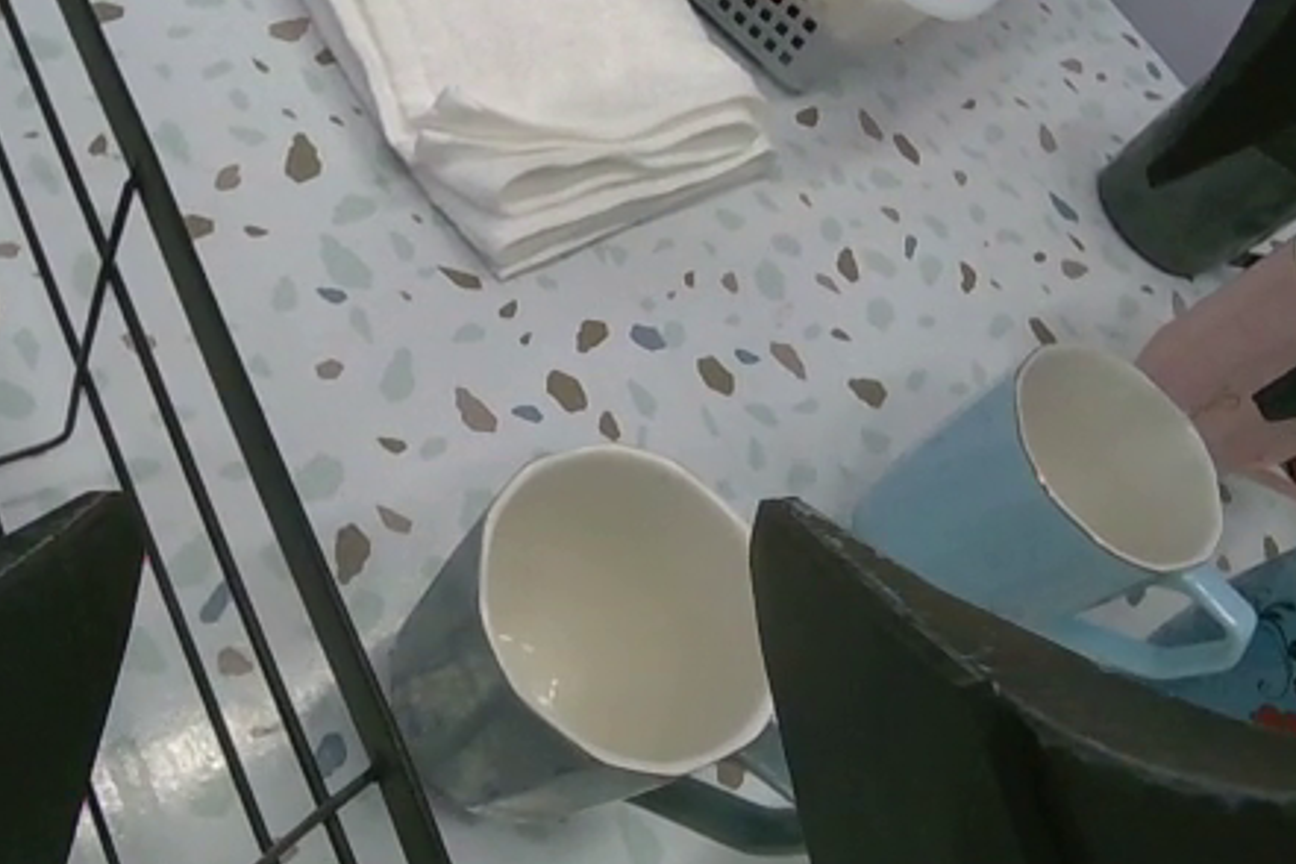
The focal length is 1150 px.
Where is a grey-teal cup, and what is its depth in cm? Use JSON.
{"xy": [592, 645], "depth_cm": 31.6}
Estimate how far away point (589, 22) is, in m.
0.513
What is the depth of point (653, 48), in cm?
51.8
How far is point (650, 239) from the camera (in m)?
0.501
